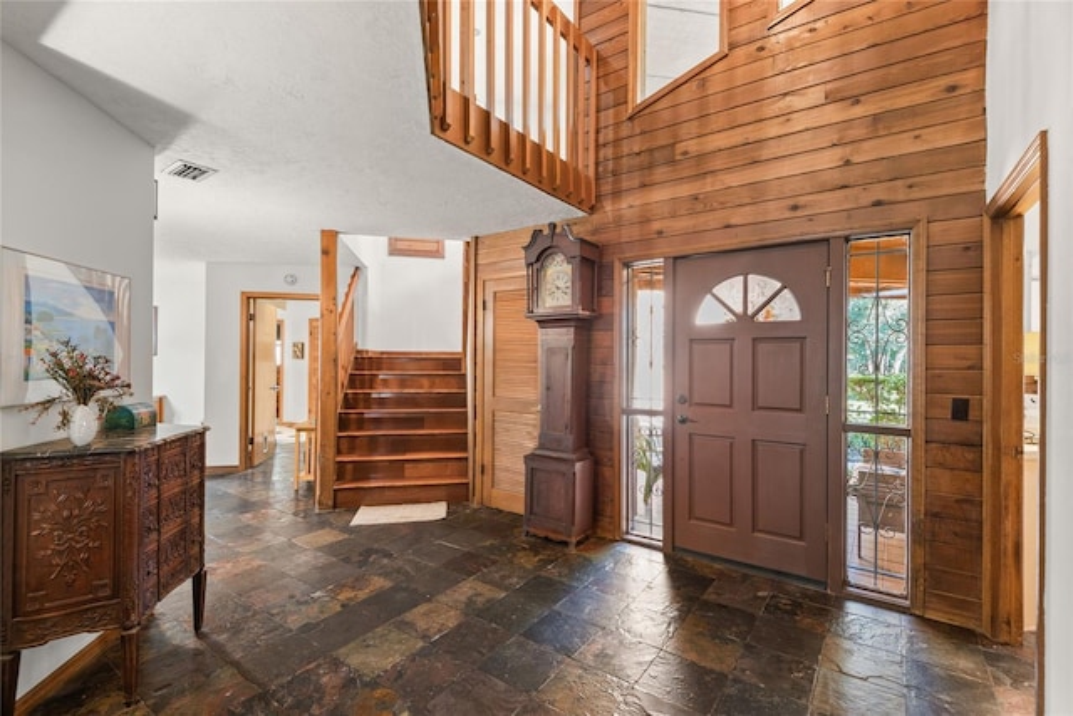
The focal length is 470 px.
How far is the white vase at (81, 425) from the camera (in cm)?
180.7
